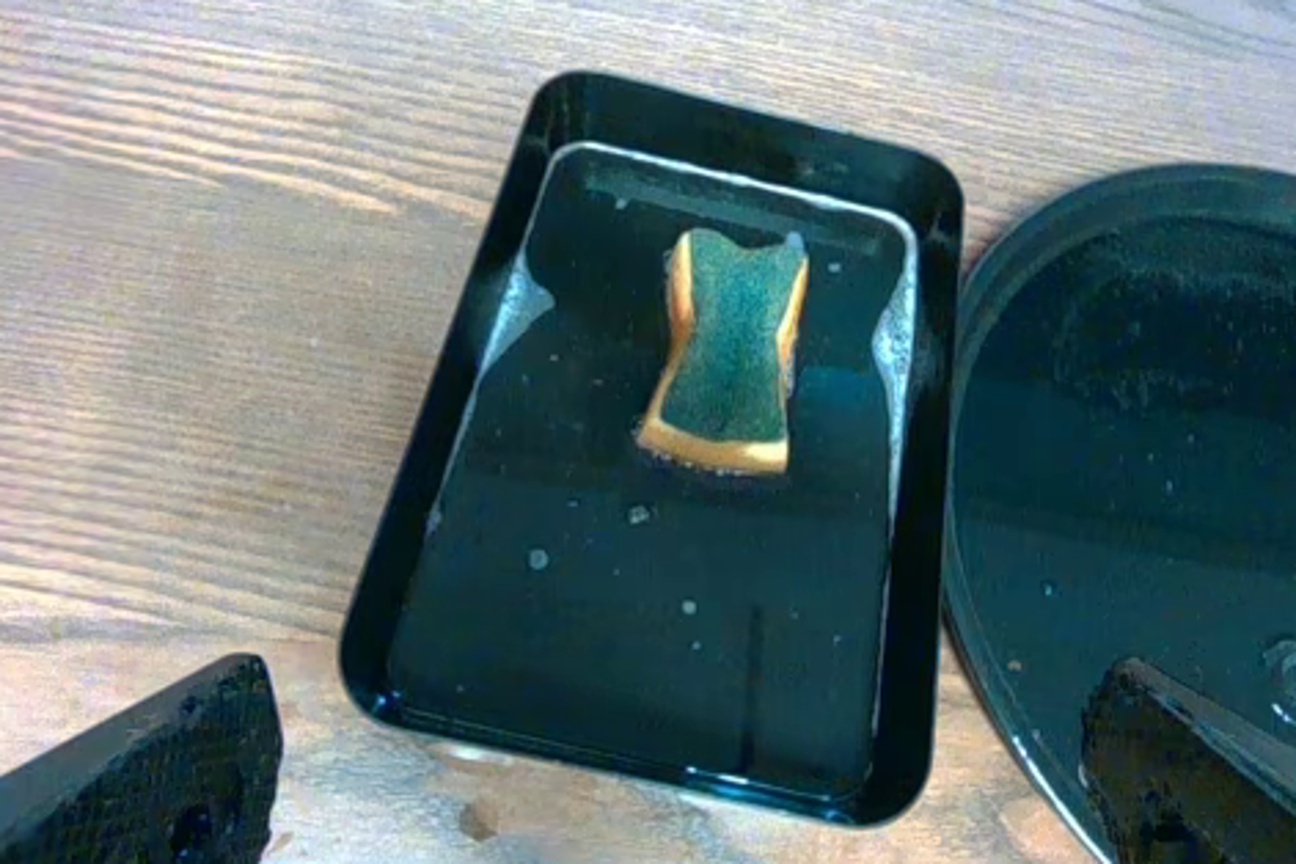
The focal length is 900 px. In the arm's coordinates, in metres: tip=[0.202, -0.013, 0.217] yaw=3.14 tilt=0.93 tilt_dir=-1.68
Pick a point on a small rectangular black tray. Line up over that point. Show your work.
Small rectangular black tray: pixel (625, 612)
Spot straight below the gripper: (579, 795)
Error right in the picture ~ 0.013 m
Error up in the picture ~ 0.060 m
Picture right, in the arm's axes = (cos(yaw), sin(yaw)) = (cos(3.14), sin(3.14)) = (-1.000, 0.002)
Picture up, in the arm's axes = (-sin(yaw), cos(yaw)) = (-0.002, -1.000)
Move = error right * picture right + error up * picture up = 0.013 * (-1.000, 0.002) + 0.060 * (-0.002, -1.000) = (-0.013, -0.060) m
New position = tip + move = (0.202, -0.013) + (-0.013, -0.060) = (0.189, -0.073) m
Distance to move = sqrt((-0.013)**2 + (-0.060)**2) = 0.061 m
Lined up before the move (within 0.02 m)? 0.061 >= 0.02, so no
